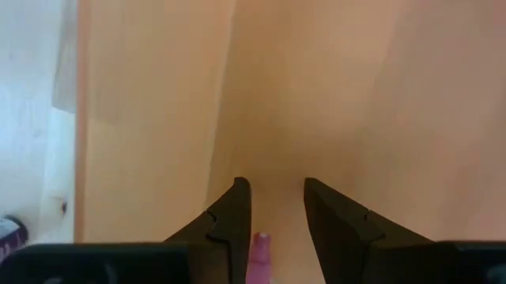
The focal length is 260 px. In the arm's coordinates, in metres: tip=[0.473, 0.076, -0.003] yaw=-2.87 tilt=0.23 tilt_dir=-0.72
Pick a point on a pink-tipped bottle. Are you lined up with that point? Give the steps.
Pink-tipped bottle: pixel (258, 263)
Spot straight below the gripper: (278, 184)
Error right in the picture ≈ -0.009 m
Error up in the picture ≈ -0.038 m
Picture right, in the arm's axes = (cos(yaw), sin(yaw)) = (cos(-2.87), sin(-2.87)) = (-0.963, -0.268)
Picture up, in the arm's axes = (-sin(yaw), cos(yaw)) = (0.268, -0.963)
Move = error right * picture right + error up * picture up = -0.009 * (-0.963, -0.268) + (-0.038) * (0.268, -0.963) = (-0.002, 0.039) m
Goal = tip + move = (0.473, 0.076) + (-0.002, 0.039) = (0.471, 0.115) m
Distance to move = sqrt((-0.002)^2 + 0.039^2) = 0.039 m
Lined up (within 0.02 m)? 0.039 >= 0.02, so no
